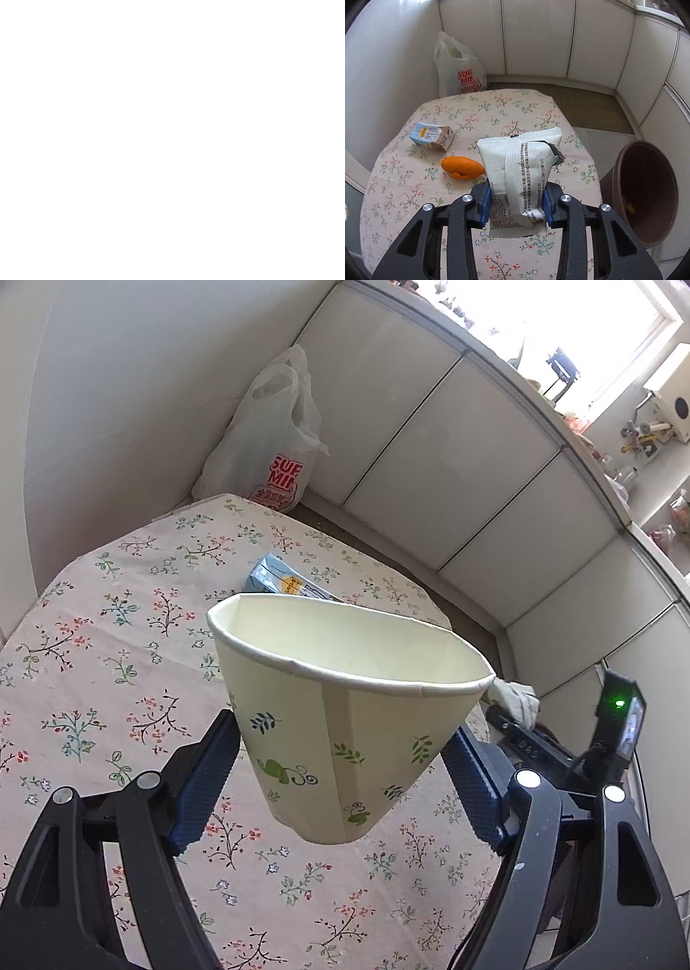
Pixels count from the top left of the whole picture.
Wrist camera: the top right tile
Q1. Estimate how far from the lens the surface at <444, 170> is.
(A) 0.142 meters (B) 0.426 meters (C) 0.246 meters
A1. C

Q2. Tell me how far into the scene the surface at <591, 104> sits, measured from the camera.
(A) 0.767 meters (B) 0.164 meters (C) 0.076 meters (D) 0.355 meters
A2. A

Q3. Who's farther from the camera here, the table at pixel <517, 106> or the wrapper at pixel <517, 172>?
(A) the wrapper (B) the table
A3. B

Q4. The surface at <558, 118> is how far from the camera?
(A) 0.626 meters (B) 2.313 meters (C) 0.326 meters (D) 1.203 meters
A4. C

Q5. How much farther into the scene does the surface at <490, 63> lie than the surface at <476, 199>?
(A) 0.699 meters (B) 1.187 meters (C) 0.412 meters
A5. A

